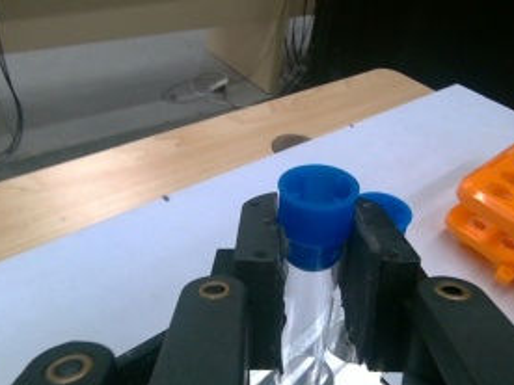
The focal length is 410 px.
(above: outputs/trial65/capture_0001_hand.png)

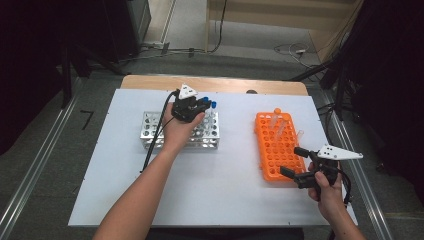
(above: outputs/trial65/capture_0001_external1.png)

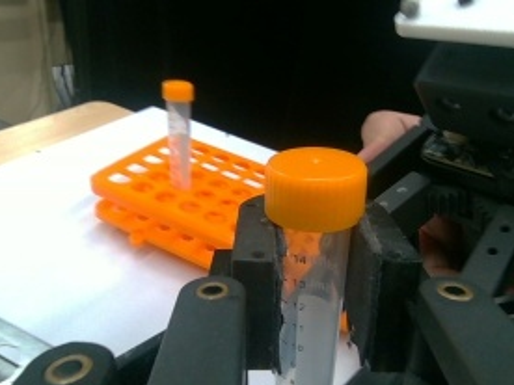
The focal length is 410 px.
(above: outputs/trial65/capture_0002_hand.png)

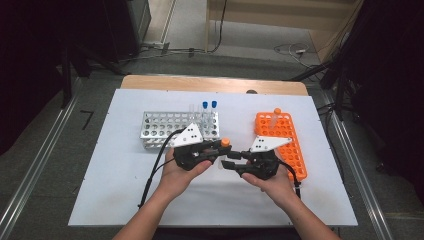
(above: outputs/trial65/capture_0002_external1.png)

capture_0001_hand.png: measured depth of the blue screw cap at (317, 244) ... 3.7 inches
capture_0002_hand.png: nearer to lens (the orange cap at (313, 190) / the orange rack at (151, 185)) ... the orange cap
